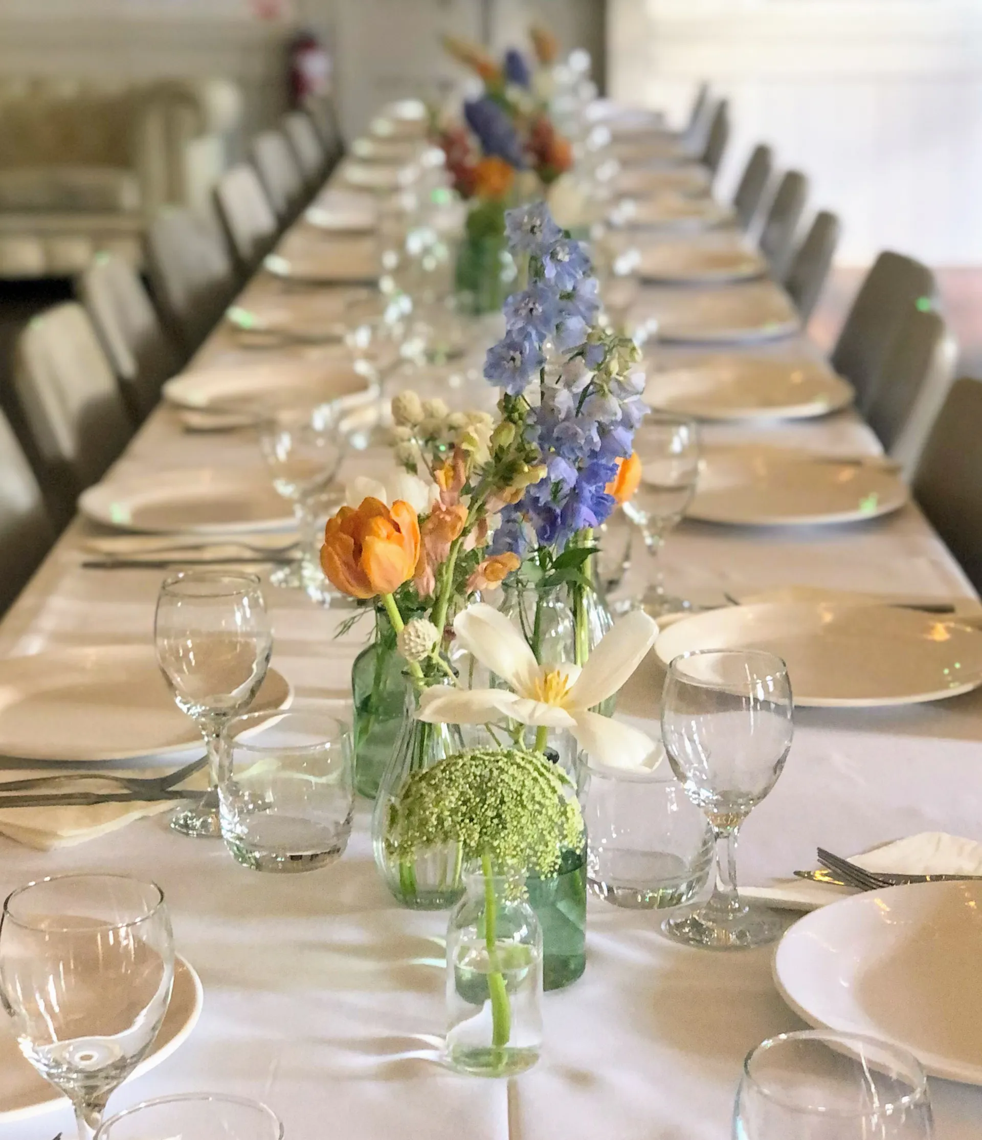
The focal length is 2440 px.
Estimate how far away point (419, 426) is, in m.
2.25
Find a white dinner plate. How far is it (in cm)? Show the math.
Location: (792, 489)
Edge pixels: (696, 487), (908, 491)
Size in pixels = √((908 − 696)² + (491 − 487)²) = 212 px
True size ≈ 28.6 cm
Distance from the camera = focal length × true size ÷ size in pixels = 2440 × 28.6 ÷ 212 = 329.2 cm
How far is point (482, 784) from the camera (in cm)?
194.4
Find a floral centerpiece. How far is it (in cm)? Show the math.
Location: (498, 164)
Edge pixels: (484, 310), (509, 50)
Size in pixels = √((509 − 484)² + (310 − 50)²) = 261 px
True size ≈ 48.0 cm
Distance from the camera = focal length × true size ÷ size in pixels = 2440 × 48.0 ÷ 261 = 448.7 cm
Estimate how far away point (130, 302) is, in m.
4.77
